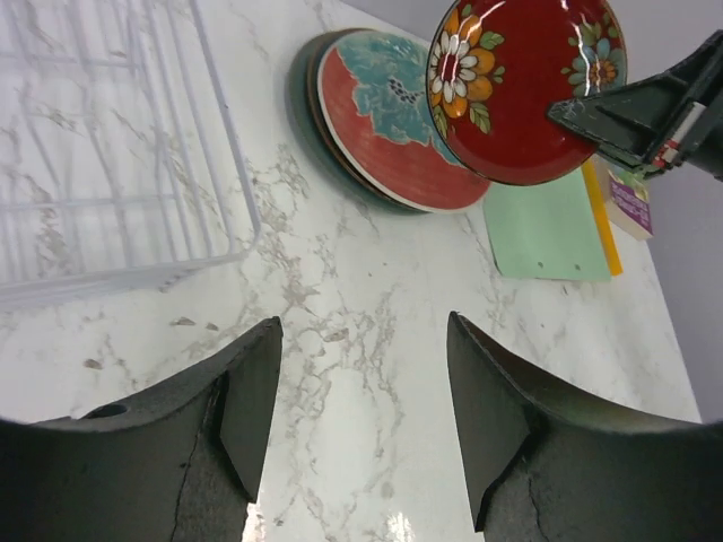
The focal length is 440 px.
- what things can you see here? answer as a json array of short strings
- ["white wire rack", "glossy red plate with painted flowers", "stack of round plates, the top one red and teal", "flat light green sheet", "yellow-orange item under the green sheet", "small purple and yellow box-like item", "black gripper holding the red plate", "dark gripper fingers at the bottom", "white marble-patterned tabletop"]
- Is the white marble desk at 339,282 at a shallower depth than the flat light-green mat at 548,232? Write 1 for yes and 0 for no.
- 1
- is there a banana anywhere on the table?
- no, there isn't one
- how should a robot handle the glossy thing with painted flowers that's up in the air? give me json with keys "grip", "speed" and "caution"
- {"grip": "hold it firmly by the rim without squeezing too hard", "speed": "slow and steady", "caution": "it looks smooth and could slip or chip, so don't drop it or knock it into other things"}
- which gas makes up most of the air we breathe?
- nitrogen
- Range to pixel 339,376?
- Estimated at 0.375 meters.
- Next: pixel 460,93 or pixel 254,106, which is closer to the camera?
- Pixel 460,93.
